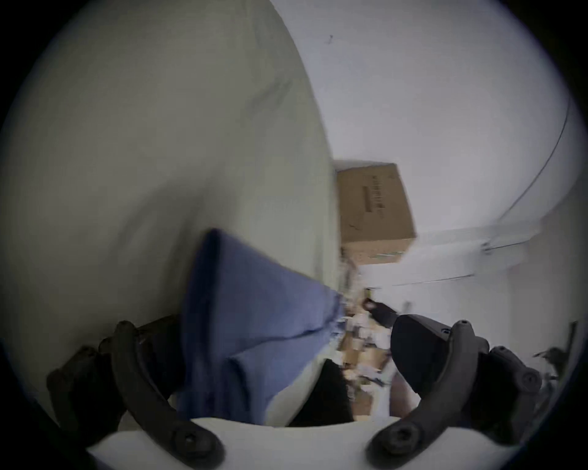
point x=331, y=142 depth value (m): 1.029
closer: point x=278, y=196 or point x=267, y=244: point x=267, y=244
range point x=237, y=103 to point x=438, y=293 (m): 4.453
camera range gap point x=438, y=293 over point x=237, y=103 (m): 2.690
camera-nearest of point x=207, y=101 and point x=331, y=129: point x=207, y=101
